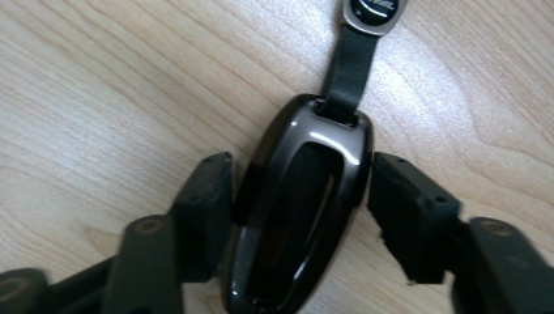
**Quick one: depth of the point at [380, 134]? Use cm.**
About 10.8 centimetres

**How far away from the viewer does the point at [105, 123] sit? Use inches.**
About 4.2 inches

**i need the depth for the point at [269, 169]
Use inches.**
About 3.6 inches

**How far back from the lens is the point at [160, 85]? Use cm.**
About 10.3 centimetres

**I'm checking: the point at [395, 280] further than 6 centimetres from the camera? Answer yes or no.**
Yes

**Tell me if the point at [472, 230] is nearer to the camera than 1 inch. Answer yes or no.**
No

